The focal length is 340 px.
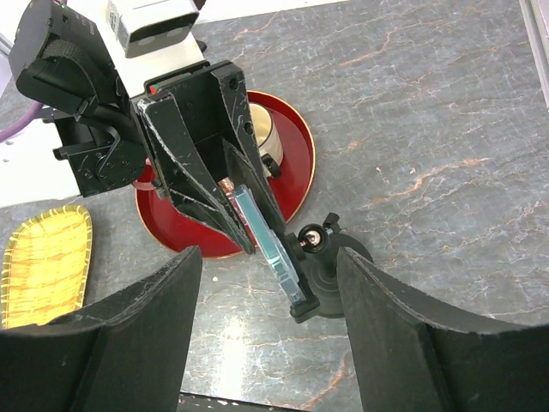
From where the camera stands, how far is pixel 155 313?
9.1 cm

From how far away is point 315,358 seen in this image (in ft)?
1.362

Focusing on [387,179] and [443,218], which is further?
[387,179]

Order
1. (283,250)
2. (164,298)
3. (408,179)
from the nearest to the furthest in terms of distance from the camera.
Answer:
1. (164,298)
2. (283,250)
3. (408,179)

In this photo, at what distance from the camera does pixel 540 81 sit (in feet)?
1.596

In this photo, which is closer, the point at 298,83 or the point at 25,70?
the point at 25,70

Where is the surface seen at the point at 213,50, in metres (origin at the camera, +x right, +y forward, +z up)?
(-0.123, 0.685, 0.322)

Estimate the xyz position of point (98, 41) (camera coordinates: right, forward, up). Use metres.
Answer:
(-0.127, 0.242, 0.120)

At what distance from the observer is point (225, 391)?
0.425 meters

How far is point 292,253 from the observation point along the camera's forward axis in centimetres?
22.5

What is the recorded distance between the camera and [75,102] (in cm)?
26.1

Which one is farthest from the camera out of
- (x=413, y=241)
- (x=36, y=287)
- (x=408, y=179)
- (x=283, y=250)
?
(x=36, y=287)

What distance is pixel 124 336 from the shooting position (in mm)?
72

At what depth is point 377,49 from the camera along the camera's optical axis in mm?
583

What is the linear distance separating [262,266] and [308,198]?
12.1 cm

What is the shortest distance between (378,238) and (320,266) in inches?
3.52

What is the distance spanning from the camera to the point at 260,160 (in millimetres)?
246

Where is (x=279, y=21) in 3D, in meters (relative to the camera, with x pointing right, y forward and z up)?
(0.013, 0.672, 0.373)

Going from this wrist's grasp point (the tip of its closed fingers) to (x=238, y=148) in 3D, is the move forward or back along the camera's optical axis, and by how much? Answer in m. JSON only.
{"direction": "forward", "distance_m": 0.097}

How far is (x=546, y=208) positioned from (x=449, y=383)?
0.478 metres

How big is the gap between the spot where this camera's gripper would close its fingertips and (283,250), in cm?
6.9

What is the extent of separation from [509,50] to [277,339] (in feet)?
1.841

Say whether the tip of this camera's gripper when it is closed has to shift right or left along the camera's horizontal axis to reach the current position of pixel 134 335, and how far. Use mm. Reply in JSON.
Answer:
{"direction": "left", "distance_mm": 30}

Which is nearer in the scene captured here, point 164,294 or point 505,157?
point 164,294

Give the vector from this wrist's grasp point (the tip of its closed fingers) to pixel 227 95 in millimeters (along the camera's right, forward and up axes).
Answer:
(-29, 79, 96)

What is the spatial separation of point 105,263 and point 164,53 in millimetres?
430

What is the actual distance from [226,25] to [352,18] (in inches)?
10.36
